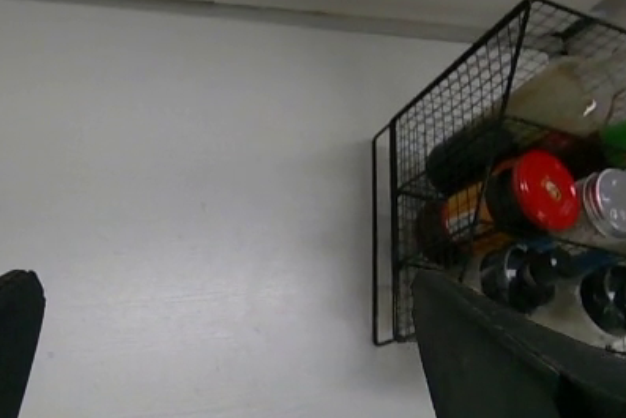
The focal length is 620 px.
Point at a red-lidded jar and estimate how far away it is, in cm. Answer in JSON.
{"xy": [532, 197], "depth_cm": 47.1}
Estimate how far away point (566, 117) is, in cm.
48.4
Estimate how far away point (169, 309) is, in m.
0.520
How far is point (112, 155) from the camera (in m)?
0.550
